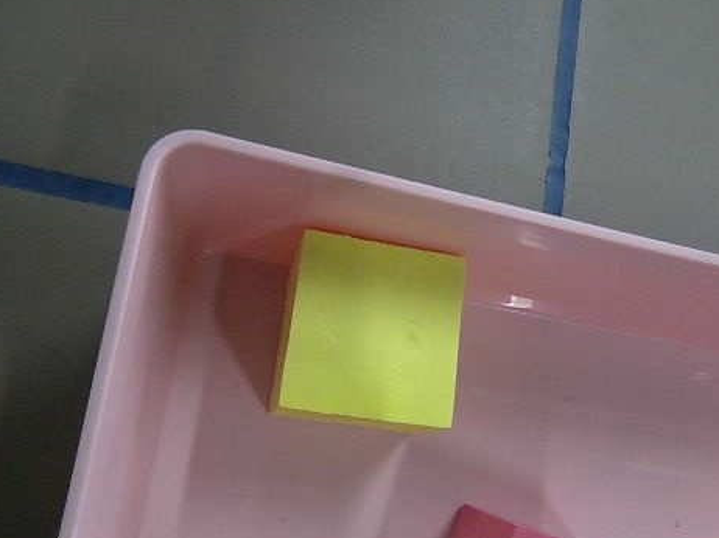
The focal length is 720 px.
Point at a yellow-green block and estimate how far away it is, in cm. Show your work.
Pixel: (374, 308)
Edge pixels: (360, 423), (383, 242)
Size in pixels = sqrt((383 - 360)**2 + (423 - 242)**2) = 182 px
Real size ~ 6.5 cm
Distance = focal length * real size / size in pixels = 720 * 6.5 / 182 = 25.7 cm
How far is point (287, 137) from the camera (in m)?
0.32
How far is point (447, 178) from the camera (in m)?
0.34
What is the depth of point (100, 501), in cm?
20.3
